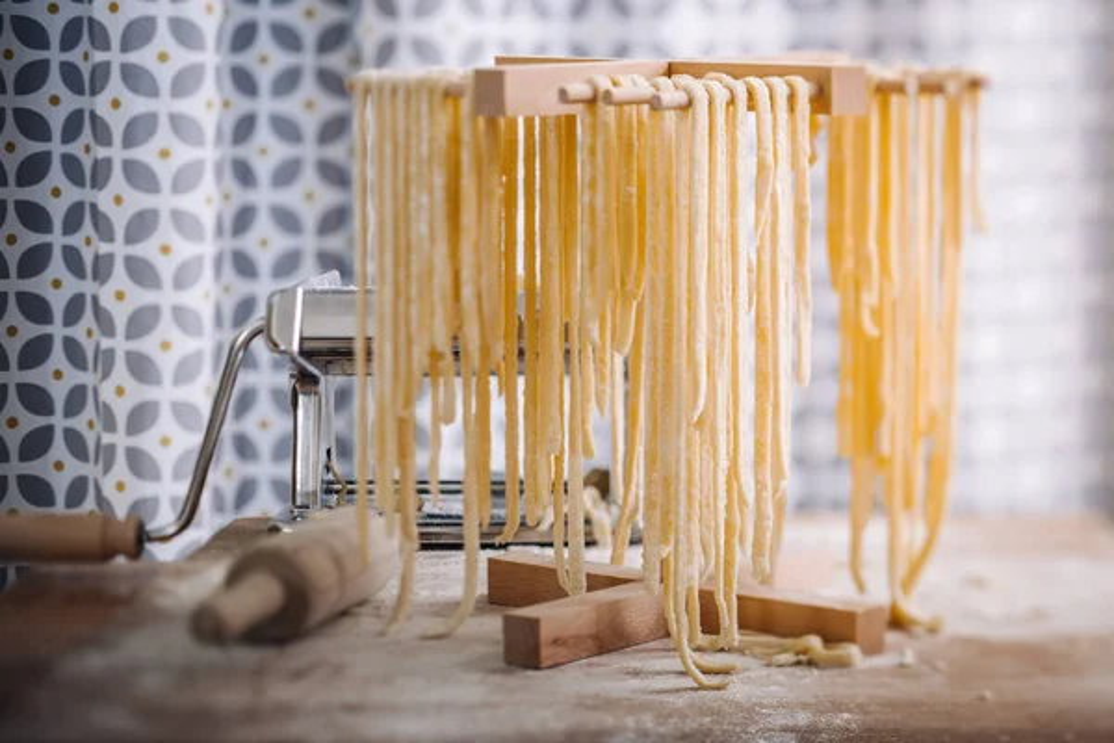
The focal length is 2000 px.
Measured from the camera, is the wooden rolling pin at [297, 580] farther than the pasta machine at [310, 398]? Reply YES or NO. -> NO.
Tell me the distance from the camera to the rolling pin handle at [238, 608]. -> Around 868 millimeters.
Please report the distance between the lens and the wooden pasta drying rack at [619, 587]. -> Around 1175 millimeters.
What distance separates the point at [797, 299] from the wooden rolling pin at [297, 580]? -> Around 379 millimeters.
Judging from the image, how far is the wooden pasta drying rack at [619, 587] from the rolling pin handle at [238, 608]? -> Around 355 millimeters.
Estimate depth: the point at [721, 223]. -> Around 1135 millimeters.
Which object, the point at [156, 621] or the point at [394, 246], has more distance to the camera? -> The point at [394, 246].
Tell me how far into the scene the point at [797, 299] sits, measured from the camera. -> Around 1165 millimeters.
